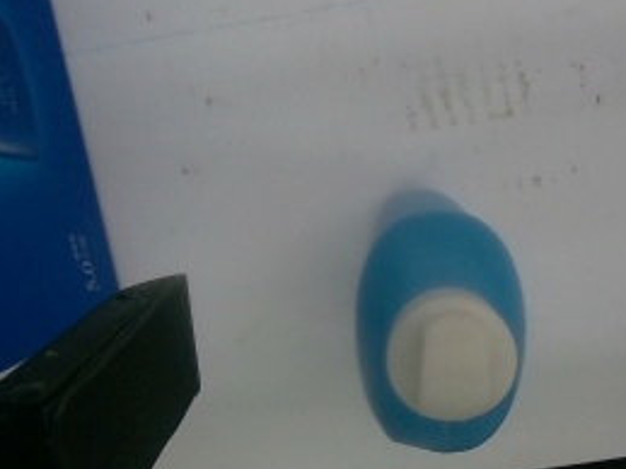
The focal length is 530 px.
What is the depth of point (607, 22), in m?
0.297
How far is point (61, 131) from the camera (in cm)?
27.5
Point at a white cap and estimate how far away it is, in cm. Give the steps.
Pixel: (453, 356)
Opposite edges: (403, 310), (497, 404)
Size in pixels = sqrt((497 - 403)^2 + (404 - 310)^2) = 133 px
Physical size ≈ 3.3 cm
Distance from the camera = focal length * physical size / size in pixels = 530 * 3.3 / 133 = 13.2 cm
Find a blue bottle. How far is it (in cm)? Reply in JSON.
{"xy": [438, 303], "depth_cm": 13.1}
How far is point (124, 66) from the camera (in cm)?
29.1
